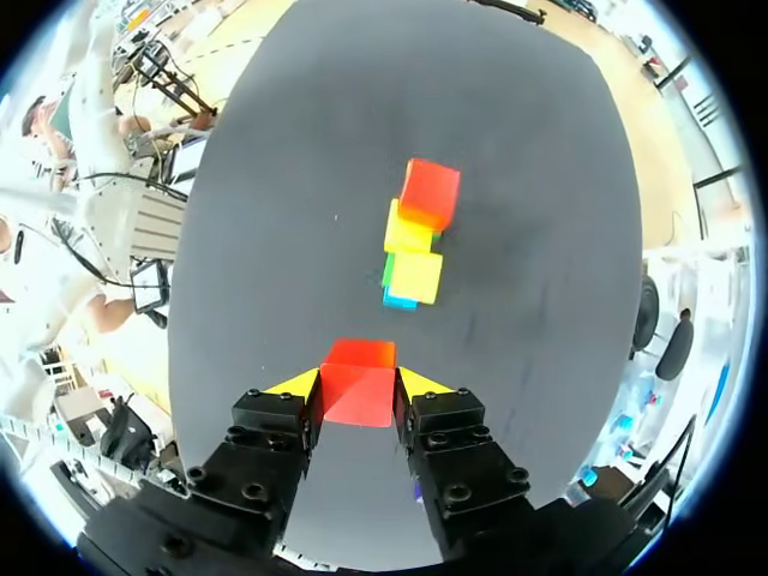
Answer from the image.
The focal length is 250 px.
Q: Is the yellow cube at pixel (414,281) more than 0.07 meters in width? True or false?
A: False
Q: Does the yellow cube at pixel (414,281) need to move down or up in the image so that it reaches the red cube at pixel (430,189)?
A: up
